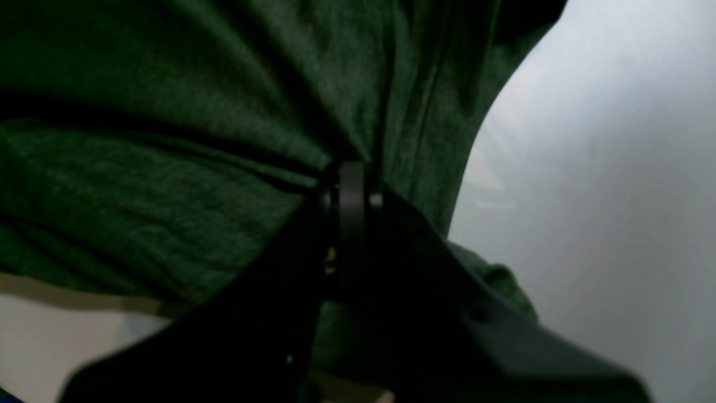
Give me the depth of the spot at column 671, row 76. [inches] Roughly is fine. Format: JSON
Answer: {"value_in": 4}
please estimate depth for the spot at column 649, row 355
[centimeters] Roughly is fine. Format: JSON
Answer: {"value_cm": 11}
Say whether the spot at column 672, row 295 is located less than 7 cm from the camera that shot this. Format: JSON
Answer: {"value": false}
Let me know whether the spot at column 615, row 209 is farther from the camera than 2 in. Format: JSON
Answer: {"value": true}
